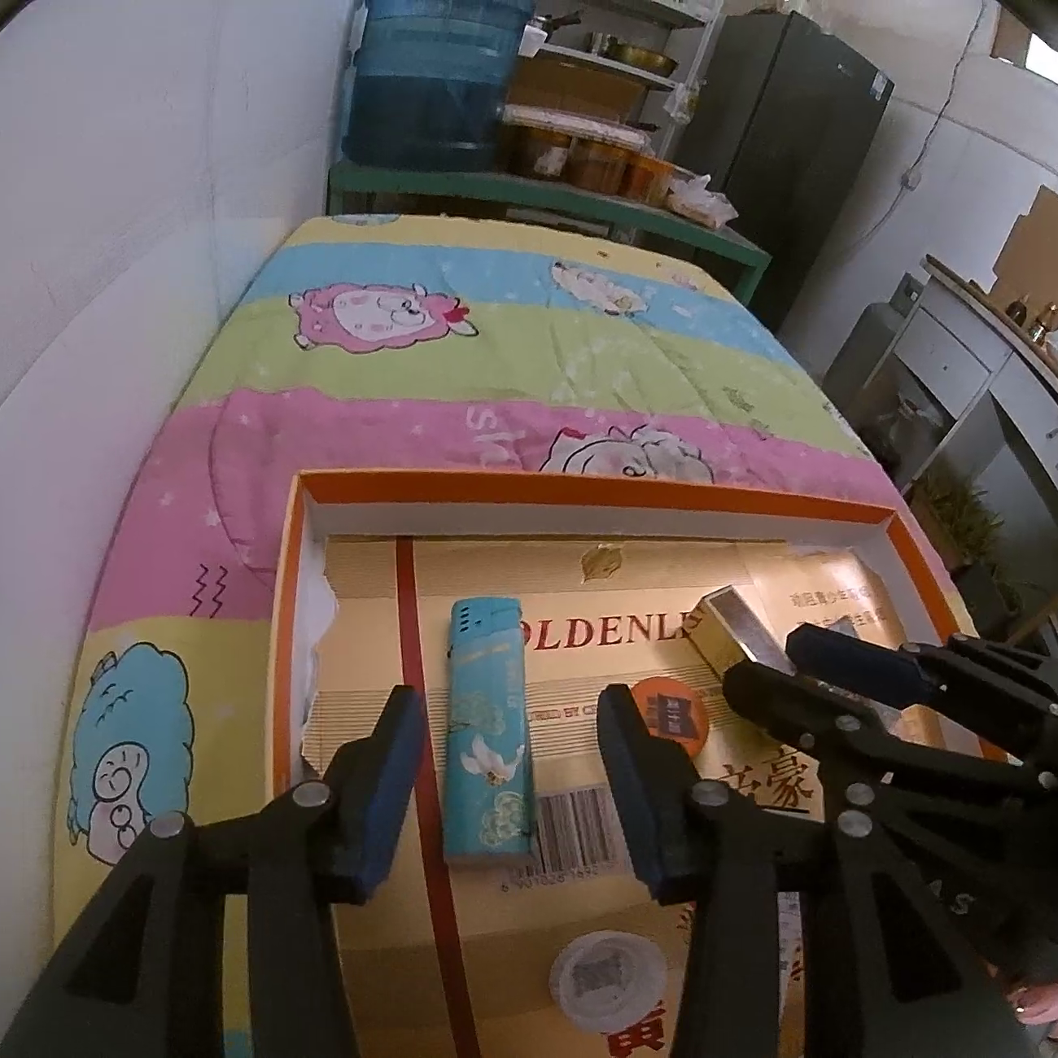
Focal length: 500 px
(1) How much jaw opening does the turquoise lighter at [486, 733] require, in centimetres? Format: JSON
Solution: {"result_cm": 2.1}
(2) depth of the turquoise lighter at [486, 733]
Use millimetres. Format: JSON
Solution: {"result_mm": 126}
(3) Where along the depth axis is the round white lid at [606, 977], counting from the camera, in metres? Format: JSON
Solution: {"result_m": 0.102}
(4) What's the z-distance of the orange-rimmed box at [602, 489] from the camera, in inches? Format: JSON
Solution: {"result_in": 7.0}
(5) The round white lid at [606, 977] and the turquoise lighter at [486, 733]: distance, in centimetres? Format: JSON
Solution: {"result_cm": 8.1}
